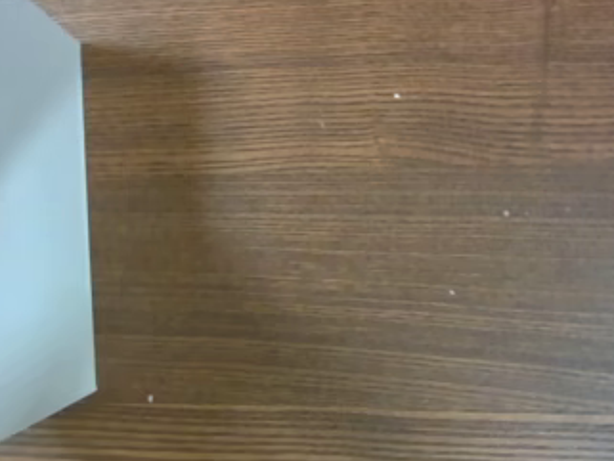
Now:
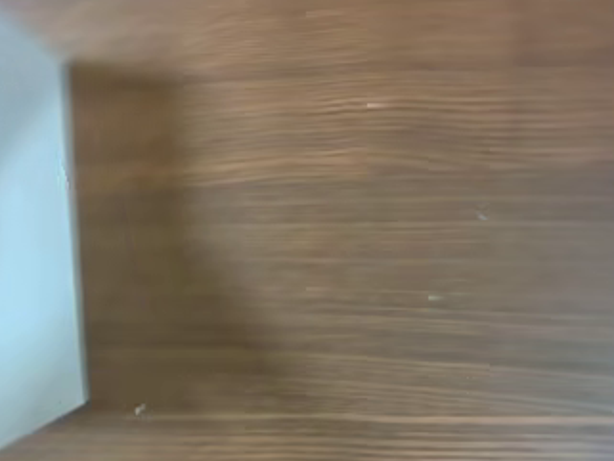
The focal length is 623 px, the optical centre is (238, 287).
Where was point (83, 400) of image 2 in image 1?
[95, 387]
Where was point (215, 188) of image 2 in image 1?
[233, 176]
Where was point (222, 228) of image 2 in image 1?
[240, 217]
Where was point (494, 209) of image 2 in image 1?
[515, 204]
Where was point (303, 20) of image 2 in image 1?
[327, 8]
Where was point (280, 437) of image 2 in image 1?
[293, 428]
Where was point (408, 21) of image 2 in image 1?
[433, 13]
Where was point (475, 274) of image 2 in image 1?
[494, 269]
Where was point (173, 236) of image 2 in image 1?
[189, 223]
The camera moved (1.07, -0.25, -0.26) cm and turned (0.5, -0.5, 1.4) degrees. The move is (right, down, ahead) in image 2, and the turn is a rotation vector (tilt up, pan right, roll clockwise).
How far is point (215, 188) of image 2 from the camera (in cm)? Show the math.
Match in image 1: (233, 176)
Lens distortion: small
With the camera's turn undone = (233, 176) rotated by (-0.5, 0.5, -1.4) degrees = (236, 182)
Shift in x = 236 - 215 = 21 px
Pixels from centre = 236 - 238 = -2 px
Depth = (focal length * move right - pixels from centre * move ahead) / shift = (623 * 1.07 - (-2) * (-0.26)) / 21 = (666.61 - 0.52) / 21 = 666.09 / 21 = 31.7 cm
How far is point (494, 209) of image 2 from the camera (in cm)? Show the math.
Match in image 1: (515, 204)
Lens distortion: small
With the camera's turn undone = (515, 204) rotated by (-0.5, 0.5, -1.4) degrees = (519, 202)
Shift in x = 519 - 494 = 25 px
Pixels from centre = 519 - 238 = 281 px
Depth = (focal length * move right - pixels from centre * move ahead) / shift = (623 * 1.07 - 281 * (-0.26)) / 25 = (666.61 - (-73.06)) / 25 = 739.67 / 25 = 29.6 cm
